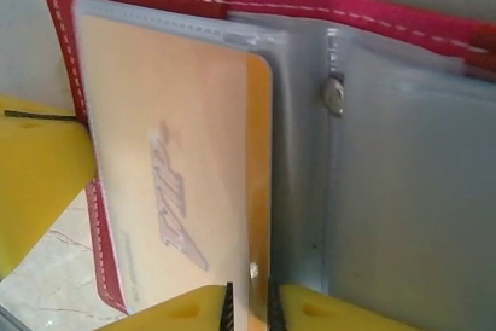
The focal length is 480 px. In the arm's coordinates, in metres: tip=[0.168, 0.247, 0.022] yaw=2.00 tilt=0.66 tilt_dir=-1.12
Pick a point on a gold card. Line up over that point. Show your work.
Gold card: pixel (180, 108)
Where the gripper would land: (260, 299)
Error right in the picture ≈ -0.021 m
Error up in the picture ≈ 0.036 m
Picture right, in the arm's axes = (cos(yaw), sin(yaw)) = (cos(2.00), sin(2.00)) = (-0.416, 0.909)
Picture up, in the arm's axes = (-sin(yaw), cos(yaw)) = (-0.909, -0.416)
Move = error right × picture right + error up × picture up = -0.021 × (-0.416, 0.909) + 0.036 × (-0.909, -0.416) = (-0.024, -0.034) m
Target = tip + move = (0.168, 0.247) + (-0.024, -0.034) = (0.144, 0.213) m
Length of the move = √((-0.024)² + (-0.034)²) = 0.042 m
Already lined up (within 0.02 m)? 0.042 ≥ 0.02, so no
